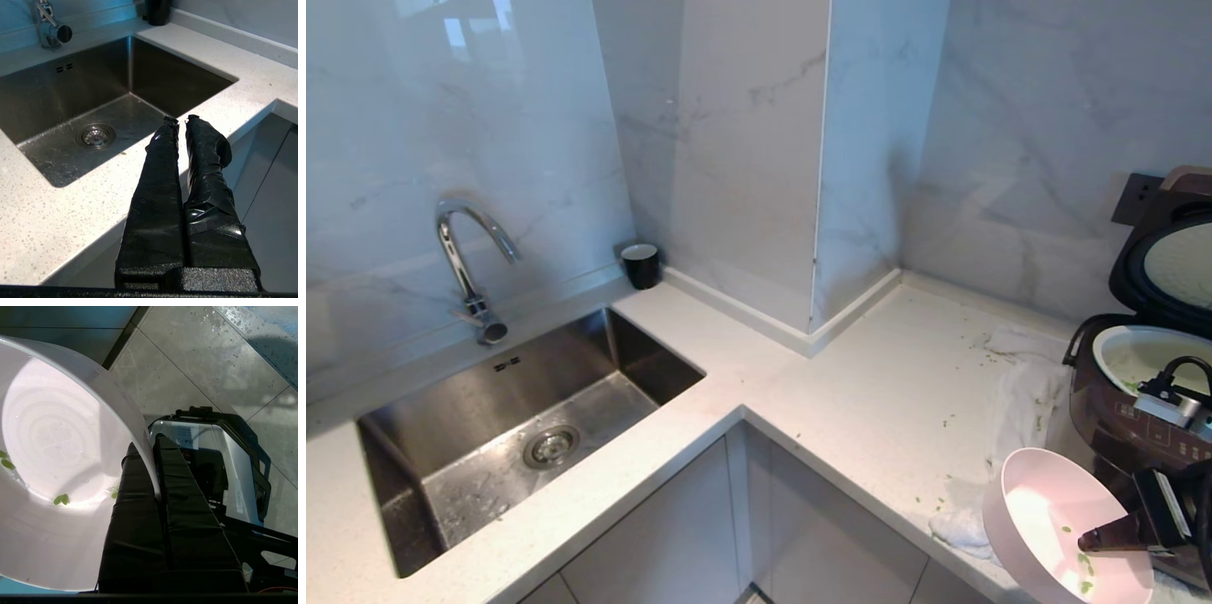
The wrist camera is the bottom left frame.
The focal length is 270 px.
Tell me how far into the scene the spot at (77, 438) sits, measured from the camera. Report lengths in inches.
about 5.9in
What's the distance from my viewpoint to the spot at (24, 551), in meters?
about 0.158m
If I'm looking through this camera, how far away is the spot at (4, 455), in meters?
about 0.161m
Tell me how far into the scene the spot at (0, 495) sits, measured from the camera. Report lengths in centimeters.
about 16.4cm
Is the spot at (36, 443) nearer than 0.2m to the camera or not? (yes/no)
yes
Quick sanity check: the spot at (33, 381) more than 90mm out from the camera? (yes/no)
yes
